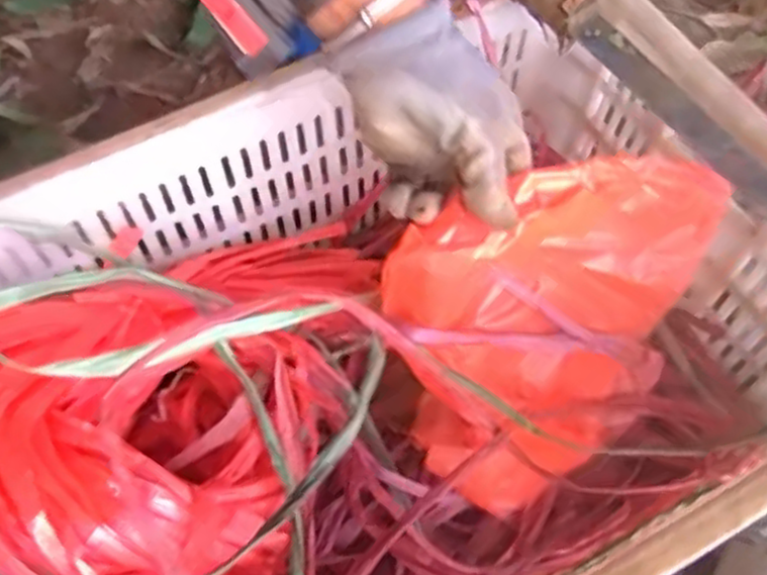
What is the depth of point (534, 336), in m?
0.398
